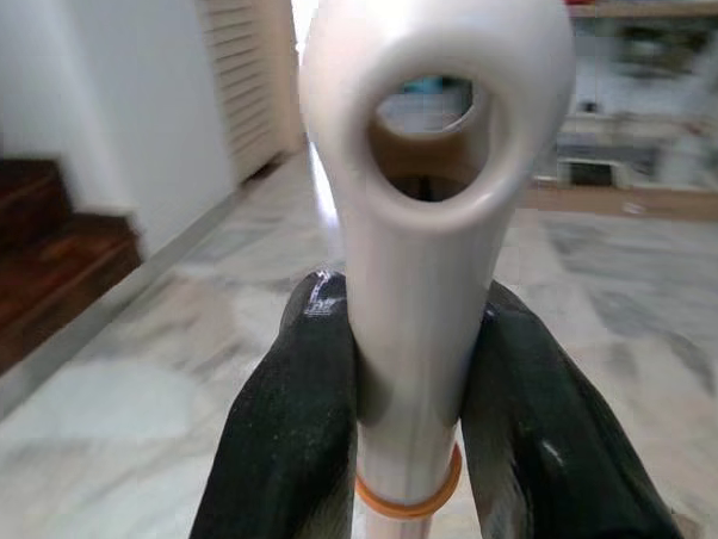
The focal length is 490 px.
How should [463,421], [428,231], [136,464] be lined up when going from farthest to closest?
[136,464] → [463,421] → [428,231]

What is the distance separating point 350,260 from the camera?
6.8 cm

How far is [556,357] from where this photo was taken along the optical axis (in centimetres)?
6.8

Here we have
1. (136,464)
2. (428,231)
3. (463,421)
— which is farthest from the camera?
(136,464)

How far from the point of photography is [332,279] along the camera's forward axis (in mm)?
83

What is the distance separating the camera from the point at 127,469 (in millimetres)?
955

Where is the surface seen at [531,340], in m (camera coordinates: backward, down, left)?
(-0.070, 0.010, -0.025)

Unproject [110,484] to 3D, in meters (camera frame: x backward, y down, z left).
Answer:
(-0.930, 0.406, 0.469)

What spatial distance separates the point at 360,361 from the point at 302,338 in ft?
0.042

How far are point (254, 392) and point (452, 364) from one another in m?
0.030

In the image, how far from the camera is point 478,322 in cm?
7.3

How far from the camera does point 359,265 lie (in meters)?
0.066

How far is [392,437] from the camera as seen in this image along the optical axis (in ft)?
0.285

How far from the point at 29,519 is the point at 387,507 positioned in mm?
1063

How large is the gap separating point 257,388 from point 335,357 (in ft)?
0.036

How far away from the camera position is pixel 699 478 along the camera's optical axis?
2.899ft

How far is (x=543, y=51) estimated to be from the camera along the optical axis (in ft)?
0.185

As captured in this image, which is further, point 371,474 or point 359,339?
point 371,474

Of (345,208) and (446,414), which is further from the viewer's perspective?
(446,414)

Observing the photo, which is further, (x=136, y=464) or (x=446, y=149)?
(x=136, y=464)

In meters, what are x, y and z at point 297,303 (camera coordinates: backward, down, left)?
(-0.080, 0.006, 0.010)

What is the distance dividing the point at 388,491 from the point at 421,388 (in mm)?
37

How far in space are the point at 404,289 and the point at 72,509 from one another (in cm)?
107.9
